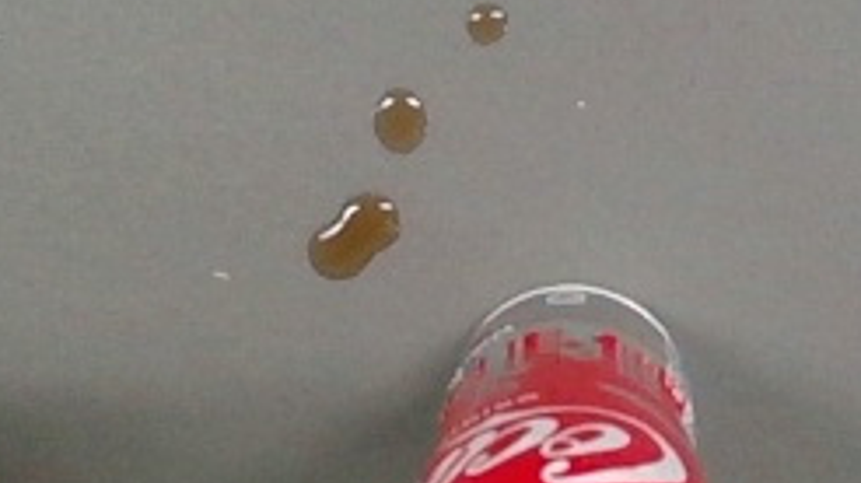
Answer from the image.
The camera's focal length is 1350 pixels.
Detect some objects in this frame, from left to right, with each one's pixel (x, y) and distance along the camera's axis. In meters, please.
1. brown liquid droplet: [372, 222]; 0.295 m
2. brown liquid droplet: [400, 117]; 0.290 m

